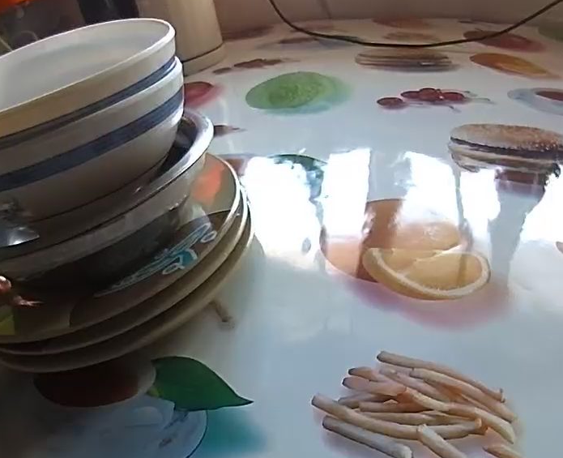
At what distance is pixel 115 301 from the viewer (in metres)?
0.170

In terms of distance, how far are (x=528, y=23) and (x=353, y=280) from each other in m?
0.586

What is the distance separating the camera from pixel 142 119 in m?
0.167

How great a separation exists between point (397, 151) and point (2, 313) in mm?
231

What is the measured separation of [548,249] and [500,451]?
0.110 m

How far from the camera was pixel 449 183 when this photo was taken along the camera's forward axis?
0.260m

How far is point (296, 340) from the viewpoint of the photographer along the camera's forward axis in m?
0.183

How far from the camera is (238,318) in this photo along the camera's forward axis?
0.197 meters

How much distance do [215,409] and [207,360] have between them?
24mm

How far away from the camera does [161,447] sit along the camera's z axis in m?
0.152

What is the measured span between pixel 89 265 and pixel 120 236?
2.2 centimetres

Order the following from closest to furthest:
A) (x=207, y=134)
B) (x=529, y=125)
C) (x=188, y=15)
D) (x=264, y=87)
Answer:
(x=207, y=134) → (x=529, y=125) → (x=264, y=87) → (x=188, y=15)

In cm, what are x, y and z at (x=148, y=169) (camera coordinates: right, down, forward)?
(-4.9, -2.4, 18.2)

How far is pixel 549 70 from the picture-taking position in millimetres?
420

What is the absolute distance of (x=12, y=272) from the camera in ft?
0.519

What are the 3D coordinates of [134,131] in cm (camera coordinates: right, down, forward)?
(-5.0, -3.5, 16.5)

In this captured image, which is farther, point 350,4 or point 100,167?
point 350,4

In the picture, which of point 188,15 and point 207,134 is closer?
point 207,134

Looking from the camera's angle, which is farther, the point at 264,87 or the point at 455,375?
the point at 264,87

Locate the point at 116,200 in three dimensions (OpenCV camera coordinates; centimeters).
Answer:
(-5.8, -1.2, 17.2)

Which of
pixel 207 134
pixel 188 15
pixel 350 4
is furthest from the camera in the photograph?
pixel 350 4

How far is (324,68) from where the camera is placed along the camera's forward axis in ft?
1.483

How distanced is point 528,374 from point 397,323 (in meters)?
0.054
